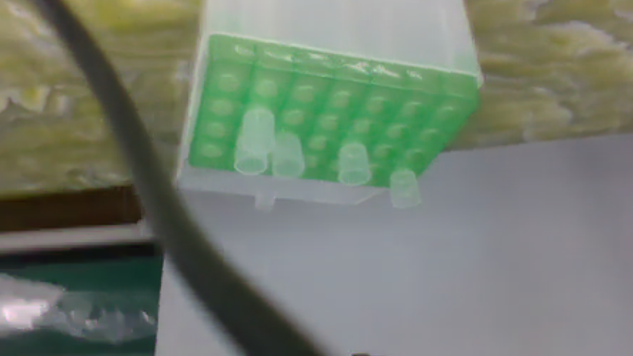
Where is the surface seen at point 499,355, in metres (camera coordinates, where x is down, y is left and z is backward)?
(0.181, -0.186, -0.653)

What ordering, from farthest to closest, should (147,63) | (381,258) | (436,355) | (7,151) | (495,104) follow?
(381,258), (436,355), (495,104), (7,151), (147,63)

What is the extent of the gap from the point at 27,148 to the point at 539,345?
508mm

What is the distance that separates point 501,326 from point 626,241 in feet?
0.54

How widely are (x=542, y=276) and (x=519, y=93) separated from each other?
0.24 metres

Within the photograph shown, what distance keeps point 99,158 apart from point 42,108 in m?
0.06

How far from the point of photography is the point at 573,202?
0.72 metres

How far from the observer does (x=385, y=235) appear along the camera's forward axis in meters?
0.75

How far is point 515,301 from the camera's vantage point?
0.68m

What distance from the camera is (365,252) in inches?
29.20

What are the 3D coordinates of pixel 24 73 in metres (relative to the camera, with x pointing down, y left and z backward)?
(-0.070, 0.196, -0.437)

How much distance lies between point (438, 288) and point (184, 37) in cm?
41.2

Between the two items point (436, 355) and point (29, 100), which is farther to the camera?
point (436, 355)

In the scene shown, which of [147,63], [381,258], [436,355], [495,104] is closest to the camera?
[147,63]

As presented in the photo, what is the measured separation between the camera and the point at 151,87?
1.526 ft

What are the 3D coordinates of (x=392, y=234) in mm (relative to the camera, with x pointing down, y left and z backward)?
(66, -89, -747)

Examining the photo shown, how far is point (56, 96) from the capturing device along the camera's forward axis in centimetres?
45.5

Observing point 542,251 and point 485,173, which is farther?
point 485,173

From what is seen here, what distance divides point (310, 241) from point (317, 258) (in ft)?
0.08

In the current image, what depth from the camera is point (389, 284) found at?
72.4cm

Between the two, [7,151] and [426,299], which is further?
[426,299]

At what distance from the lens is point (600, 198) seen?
28.39 inches

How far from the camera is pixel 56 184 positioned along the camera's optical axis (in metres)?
0.52
